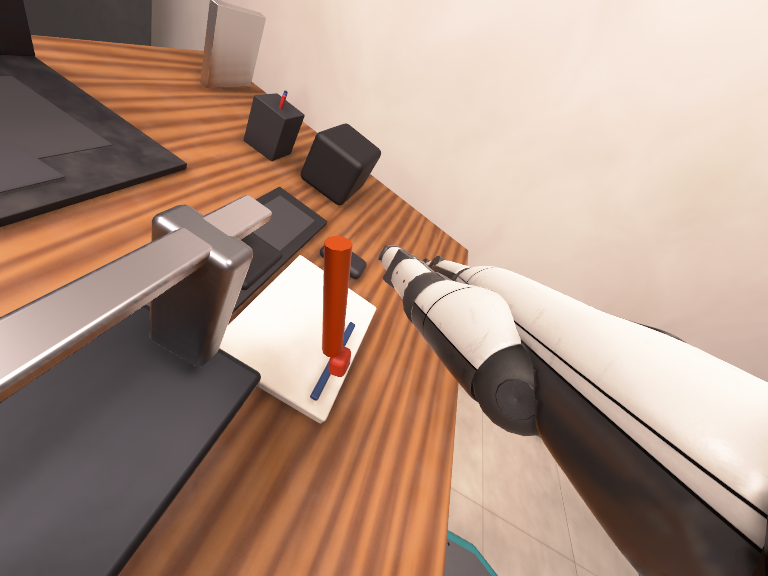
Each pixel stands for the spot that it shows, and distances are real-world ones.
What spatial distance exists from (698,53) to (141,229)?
132.2 centimetres

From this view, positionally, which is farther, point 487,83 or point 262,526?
point 487,83

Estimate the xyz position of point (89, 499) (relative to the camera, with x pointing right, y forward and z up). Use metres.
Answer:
(-0.197, 0.188, -0.141)

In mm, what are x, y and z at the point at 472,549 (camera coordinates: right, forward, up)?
(280, 888, -827)

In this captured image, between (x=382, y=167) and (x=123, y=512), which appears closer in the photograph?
(x=123, y=512)

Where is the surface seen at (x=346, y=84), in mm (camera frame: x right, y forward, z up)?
(-131, 982, 712)

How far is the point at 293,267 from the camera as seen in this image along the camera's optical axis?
0.500 metres

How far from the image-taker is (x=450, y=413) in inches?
20.47

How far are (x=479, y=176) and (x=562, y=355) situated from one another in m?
1.093

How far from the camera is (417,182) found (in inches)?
43.76

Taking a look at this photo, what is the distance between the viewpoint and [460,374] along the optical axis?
0.108 meters

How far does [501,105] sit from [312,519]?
1.126 metres

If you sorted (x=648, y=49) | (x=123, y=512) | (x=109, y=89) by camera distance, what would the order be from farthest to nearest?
(x=648, y=49) > (x=109, y=89) > (x=123, y=512)

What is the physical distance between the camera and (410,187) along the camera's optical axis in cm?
113.0

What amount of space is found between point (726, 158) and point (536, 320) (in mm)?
1273

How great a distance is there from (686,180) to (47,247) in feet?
4.893

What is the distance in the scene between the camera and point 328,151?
2.113 ft

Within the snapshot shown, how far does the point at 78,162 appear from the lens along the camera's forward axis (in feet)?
1.323

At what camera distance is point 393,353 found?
532 millimetres

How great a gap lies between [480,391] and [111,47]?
39.13 inches

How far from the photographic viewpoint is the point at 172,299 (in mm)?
185

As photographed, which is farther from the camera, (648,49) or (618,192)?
(618,192)

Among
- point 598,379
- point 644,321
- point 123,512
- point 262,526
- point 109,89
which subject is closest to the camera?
point 598,379
